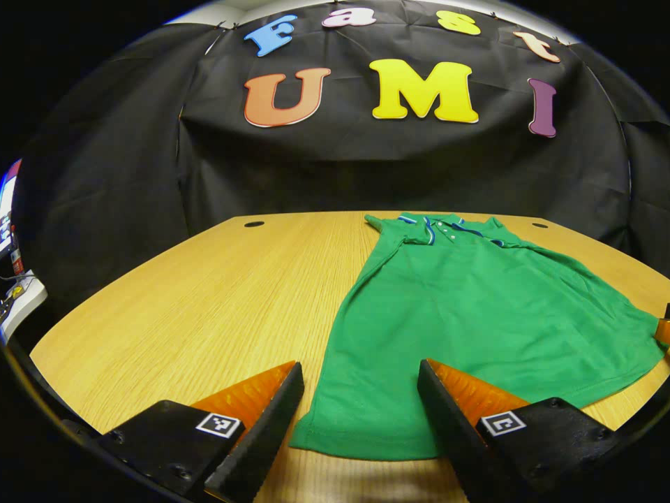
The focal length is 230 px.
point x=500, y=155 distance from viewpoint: 20.2in.
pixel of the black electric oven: No black electric oven in view.
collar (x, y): x=470, y=231
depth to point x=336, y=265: 12.4in.
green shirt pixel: x=464, y=314
